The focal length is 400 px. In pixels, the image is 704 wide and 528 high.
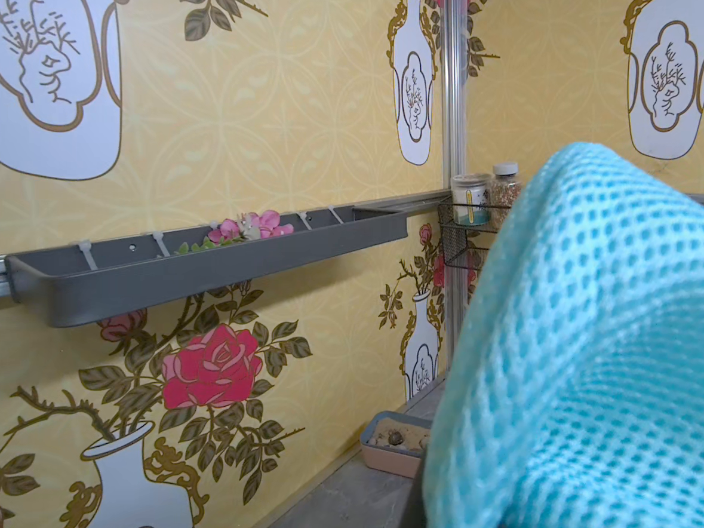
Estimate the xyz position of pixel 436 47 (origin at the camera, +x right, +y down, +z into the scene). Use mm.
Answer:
(187, -447, 840)

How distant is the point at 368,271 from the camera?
77.1 cm

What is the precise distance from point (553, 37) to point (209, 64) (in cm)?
60.7

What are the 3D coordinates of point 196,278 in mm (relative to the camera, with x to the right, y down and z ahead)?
(-128, 10, 387)

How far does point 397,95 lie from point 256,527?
0.71 m

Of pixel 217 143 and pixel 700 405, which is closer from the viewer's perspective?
pixel 700 405

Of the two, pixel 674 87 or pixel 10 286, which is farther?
pixel 674 87

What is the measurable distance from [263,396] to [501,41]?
0.77m

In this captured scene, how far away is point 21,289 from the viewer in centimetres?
40.1

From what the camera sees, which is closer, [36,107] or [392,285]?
[36,107]

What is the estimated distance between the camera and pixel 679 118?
55.8 centimetres

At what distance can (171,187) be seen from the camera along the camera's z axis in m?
0.53

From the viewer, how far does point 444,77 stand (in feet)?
2.81

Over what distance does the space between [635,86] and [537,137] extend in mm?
196

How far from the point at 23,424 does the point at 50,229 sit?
0.578 ft

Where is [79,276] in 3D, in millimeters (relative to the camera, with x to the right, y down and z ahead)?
(-185, 7, 335)

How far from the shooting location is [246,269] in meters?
0.42

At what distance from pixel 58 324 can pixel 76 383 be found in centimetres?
18.9

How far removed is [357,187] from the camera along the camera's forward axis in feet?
2.39

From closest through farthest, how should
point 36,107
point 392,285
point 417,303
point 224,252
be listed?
point 224,252 → point 36,107 → point 392,285 → point 417,303

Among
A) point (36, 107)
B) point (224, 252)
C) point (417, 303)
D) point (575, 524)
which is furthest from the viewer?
point (417, 303)

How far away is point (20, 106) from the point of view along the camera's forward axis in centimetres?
43.4

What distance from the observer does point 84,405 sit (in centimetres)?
50.1
